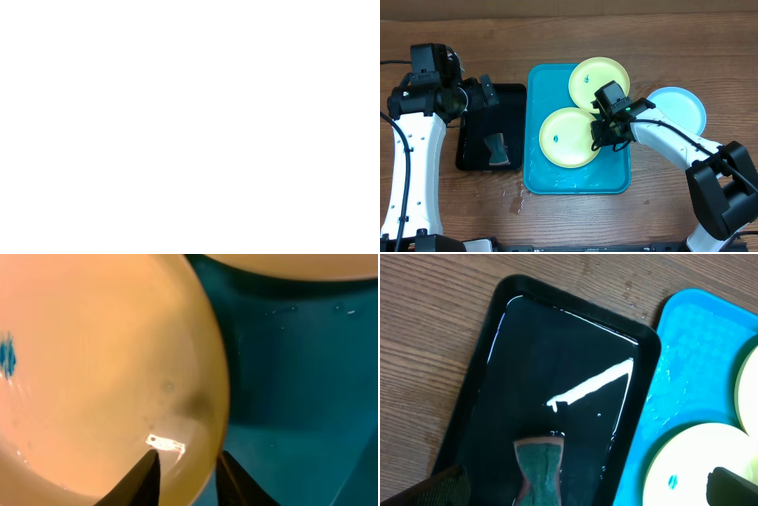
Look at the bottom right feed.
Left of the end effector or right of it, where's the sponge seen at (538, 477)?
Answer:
Left
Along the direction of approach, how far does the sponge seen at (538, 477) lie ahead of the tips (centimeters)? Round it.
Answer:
12 centimeters
